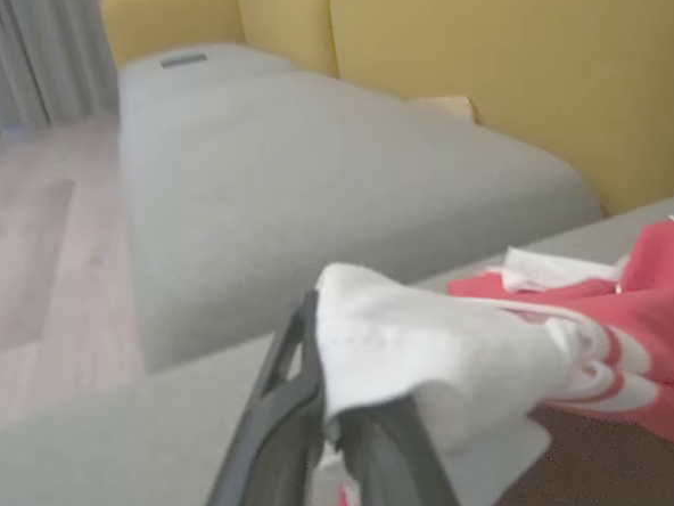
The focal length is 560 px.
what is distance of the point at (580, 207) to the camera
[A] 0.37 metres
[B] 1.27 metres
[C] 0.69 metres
[C]
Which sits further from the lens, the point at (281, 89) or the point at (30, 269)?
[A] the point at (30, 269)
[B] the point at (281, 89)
[A]
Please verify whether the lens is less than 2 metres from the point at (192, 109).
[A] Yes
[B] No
[A]
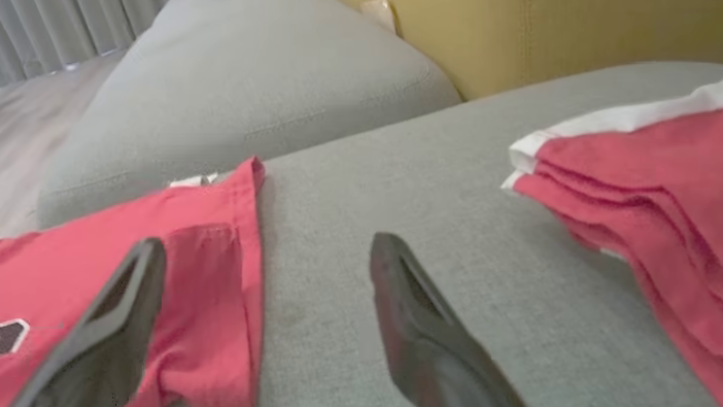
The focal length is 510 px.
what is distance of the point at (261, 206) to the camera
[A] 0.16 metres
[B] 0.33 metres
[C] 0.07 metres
[B]
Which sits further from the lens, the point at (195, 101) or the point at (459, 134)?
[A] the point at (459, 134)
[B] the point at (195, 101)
[B]
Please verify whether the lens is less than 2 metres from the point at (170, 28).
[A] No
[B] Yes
[B]
